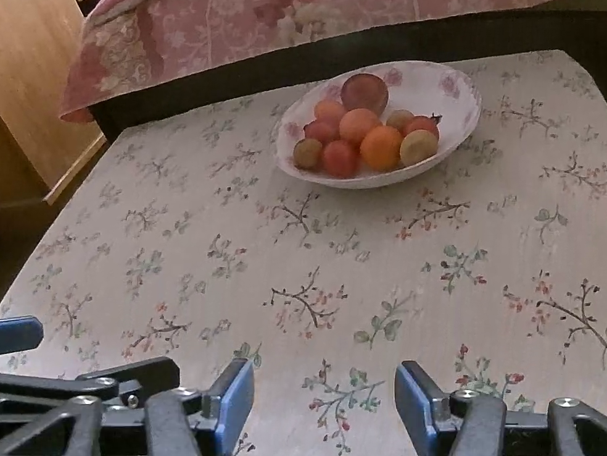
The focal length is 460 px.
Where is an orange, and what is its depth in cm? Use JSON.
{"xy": [381, 145], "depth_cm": 33.5}
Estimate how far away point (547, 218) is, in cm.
28.3
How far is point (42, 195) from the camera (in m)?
0.90
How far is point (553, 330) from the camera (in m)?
0.23
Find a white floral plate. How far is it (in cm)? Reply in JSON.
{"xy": [426, 89], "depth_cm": 40.1}
